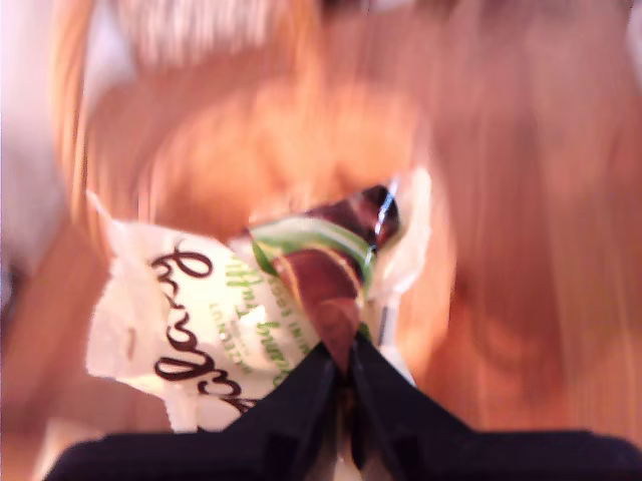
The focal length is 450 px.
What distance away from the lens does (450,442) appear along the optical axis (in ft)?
0.183

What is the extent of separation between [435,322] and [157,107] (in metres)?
0.549

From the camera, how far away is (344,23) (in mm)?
614

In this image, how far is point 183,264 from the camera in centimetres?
14.4

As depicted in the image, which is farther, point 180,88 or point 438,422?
point 180,88

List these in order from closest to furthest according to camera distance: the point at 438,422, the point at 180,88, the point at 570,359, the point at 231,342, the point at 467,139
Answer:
the point at 438,422
the point at 231,342
the point at 570,359
the point at 467,139
the point at 180,88

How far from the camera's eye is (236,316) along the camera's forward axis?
0.456ft

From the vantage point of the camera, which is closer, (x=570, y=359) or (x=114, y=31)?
(x=570, y=359)

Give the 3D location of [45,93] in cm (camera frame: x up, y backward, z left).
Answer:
(22.3, -66.6, 41.3)

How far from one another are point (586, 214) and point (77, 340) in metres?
0.473

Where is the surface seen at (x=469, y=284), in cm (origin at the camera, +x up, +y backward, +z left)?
(-2.9, -34.3, -10.7)

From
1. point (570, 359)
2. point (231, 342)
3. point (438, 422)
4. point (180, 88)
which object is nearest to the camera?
point (438, 422)

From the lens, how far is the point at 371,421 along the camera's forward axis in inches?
3.48

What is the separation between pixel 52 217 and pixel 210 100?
0.250m

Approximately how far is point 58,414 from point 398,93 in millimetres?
460

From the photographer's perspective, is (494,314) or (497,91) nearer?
(494,314)

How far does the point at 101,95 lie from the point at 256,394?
2.499 ft

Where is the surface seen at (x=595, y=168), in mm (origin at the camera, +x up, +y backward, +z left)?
(61, -359, -210)

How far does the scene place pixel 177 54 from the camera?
0.722 m

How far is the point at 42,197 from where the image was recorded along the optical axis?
21.88 inches

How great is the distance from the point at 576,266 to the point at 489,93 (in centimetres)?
20.6

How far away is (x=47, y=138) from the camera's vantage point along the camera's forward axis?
2.176 ft

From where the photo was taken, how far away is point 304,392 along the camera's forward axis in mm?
94
